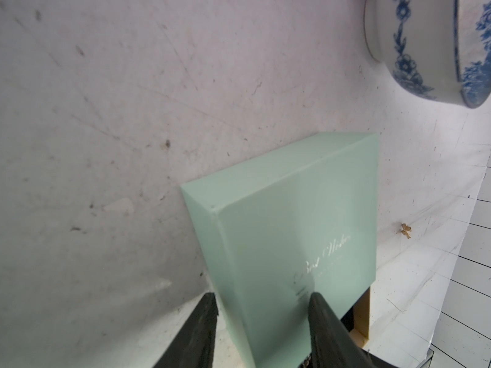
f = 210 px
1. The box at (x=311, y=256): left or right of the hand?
For alignment with the box at (x=311, y=256), the direction of travel is right.
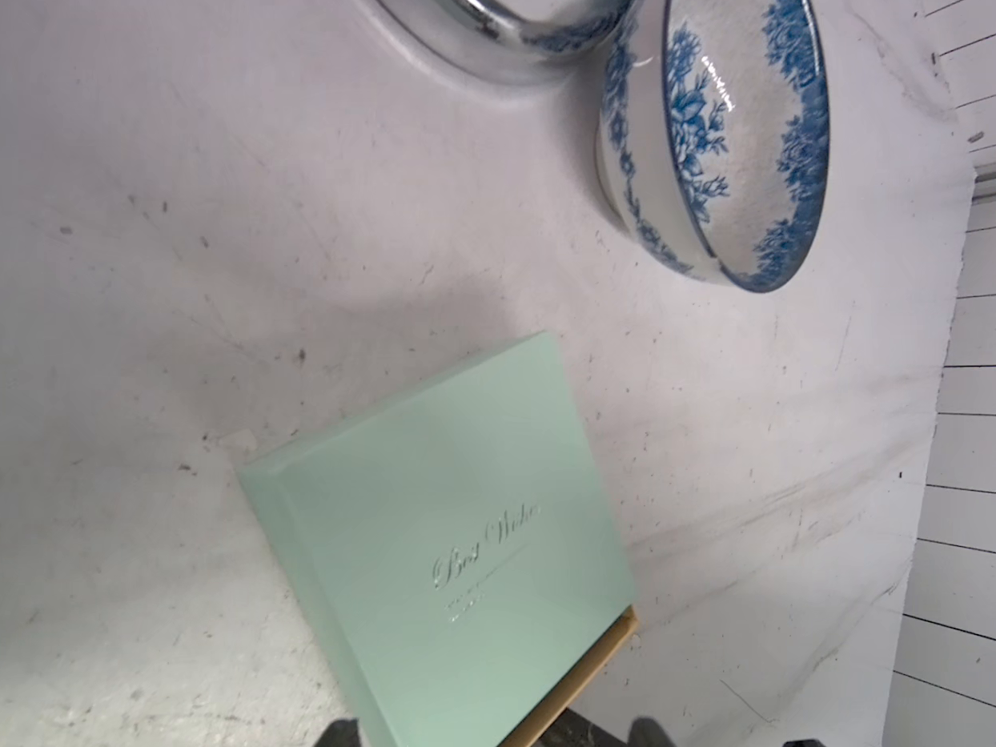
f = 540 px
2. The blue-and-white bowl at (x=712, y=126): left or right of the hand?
For alignment with the blue-and-white bowl at (x=712, y=126), the direction of travel is right.
